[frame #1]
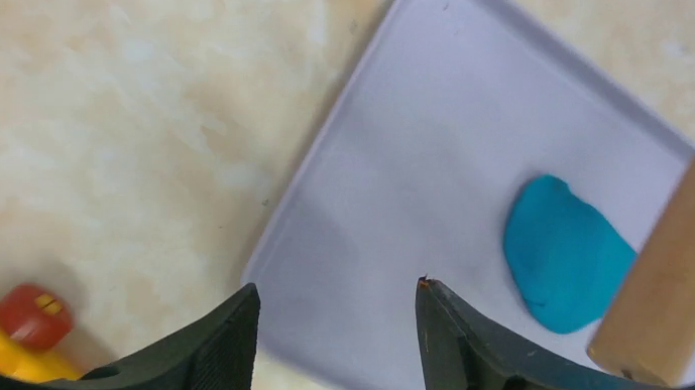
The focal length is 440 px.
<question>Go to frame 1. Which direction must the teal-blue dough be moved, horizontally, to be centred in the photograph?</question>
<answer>Left.</answer>
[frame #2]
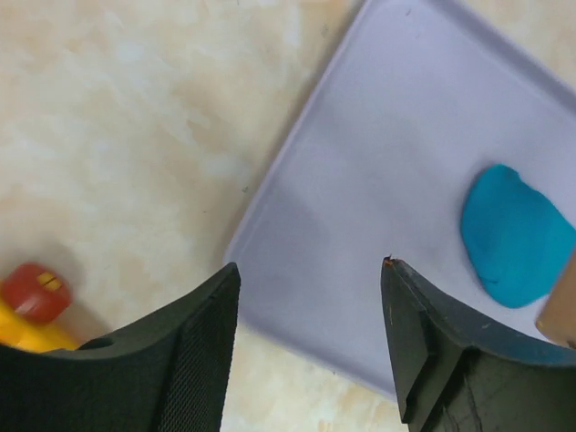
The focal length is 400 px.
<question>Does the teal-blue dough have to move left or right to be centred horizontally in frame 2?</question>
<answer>Left.</answer>
